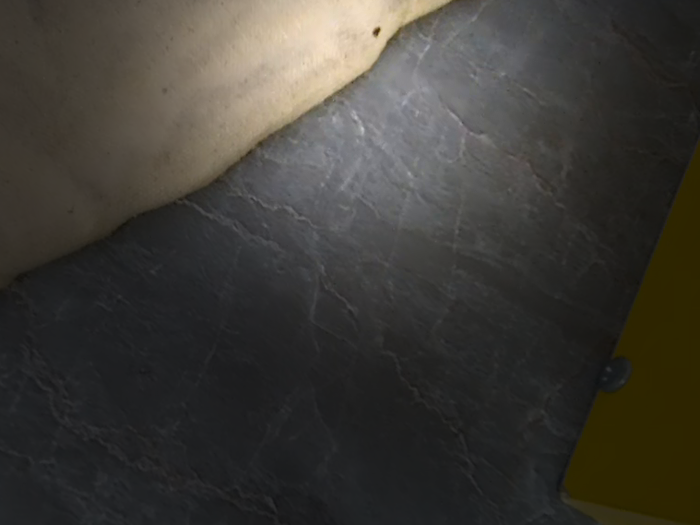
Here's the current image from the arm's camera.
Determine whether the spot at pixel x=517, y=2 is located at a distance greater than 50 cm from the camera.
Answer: no
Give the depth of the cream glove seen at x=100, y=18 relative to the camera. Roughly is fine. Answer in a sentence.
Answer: The camera sees the cream glove seen at x=100, y=18 at a depth of 16 cm.
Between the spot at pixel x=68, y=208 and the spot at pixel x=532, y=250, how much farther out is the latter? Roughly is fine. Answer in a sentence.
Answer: Behind the spot at pixel x=68, y=208, at a greater camera distance, sits the spot at pixel x=532, y=250, by 5 cm.
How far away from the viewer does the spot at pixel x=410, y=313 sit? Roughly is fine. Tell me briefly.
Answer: The depth of the spot at pixel x=410, y=313 is 18 cm.
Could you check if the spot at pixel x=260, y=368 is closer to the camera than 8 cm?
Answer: no
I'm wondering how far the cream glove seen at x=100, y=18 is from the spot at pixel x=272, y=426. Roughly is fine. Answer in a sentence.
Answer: distance from the spot at pixel x=272, y=426 to the cream glove seen at x=100, y=18 is roughly 11 cm
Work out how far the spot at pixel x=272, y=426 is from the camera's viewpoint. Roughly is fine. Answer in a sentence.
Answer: The range from the camera to the spot at pixel x=272, y=426 is 16 cm.
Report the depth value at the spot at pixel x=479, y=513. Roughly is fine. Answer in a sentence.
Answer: The camera is separated from the spot at pixel x=479, y=513 by 18 cm.
